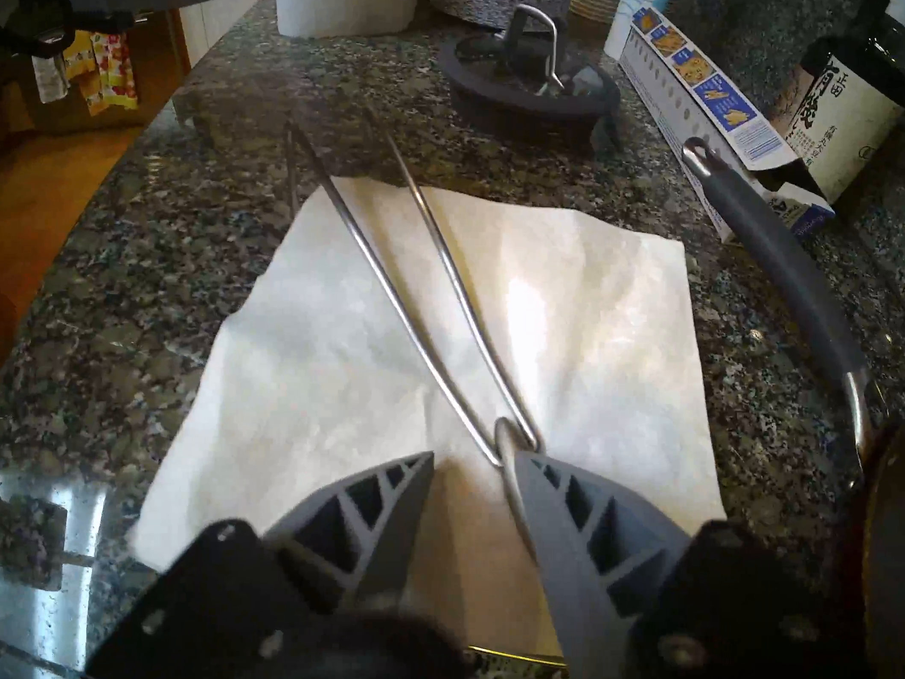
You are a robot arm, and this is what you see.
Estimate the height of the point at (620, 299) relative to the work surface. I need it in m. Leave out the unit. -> 0.049
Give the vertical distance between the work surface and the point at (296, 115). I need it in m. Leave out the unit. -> 0.000
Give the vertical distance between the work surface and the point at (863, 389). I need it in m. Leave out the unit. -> 0.046
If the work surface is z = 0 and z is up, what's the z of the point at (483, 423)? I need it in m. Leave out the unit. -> 0.038
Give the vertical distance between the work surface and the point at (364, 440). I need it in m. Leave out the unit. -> 0.038
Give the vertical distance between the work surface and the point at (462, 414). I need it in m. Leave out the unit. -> 0.041
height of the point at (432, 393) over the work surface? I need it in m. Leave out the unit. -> 0.038
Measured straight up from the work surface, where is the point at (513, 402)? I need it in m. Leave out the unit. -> 0.042
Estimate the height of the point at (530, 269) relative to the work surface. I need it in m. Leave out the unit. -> 0.046
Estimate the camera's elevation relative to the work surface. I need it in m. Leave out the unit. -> 0.165
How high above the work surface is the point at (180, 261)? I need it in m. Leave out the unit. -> 0.000
